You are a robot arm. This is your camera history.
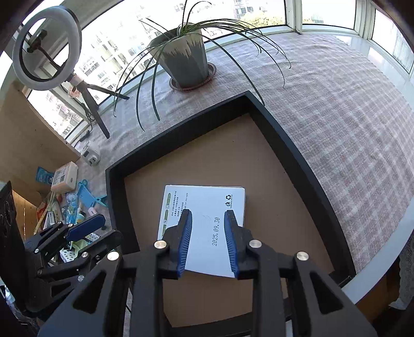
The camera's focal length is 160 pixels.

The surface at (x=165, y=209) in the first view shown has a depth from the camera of two hundred twelve millimetres.
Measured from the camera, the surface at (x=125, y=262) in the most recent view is sixty-two millimetres away.
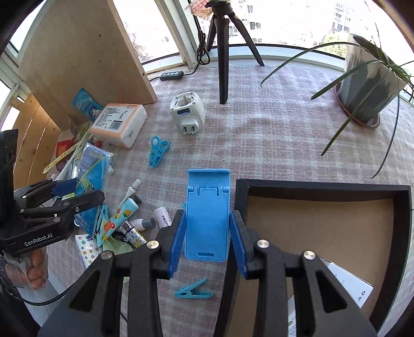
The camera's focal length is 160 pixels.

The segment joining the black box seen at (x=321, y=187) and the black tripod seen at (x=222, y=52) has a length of two hundred thirty millimetres.
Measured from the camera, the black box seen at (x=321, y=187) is one hundred forty-two millimetres away.
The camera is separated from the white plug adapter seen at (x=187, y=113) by two hundred eighteen millimetres.
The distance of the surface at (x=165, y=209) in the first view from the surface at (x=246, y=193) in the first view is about one hundred nineteen millimetres.
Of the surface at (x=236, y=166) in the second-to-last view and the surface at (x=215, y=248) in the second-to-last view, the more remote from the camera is the surface at (x=236, y=166) in the second-to-last view.
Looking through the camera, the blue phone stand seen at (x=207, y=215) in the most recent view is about one hundred seven millimetres away.
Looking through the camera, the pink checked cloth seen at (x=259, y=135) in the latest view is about two hundred twenty-seven millimetres away.
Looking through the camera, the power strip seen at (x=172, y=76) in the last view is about three hundred eight millimetres away.
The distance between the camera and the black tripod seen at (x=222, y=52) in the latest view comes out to one hundred ninety-three millimetres.
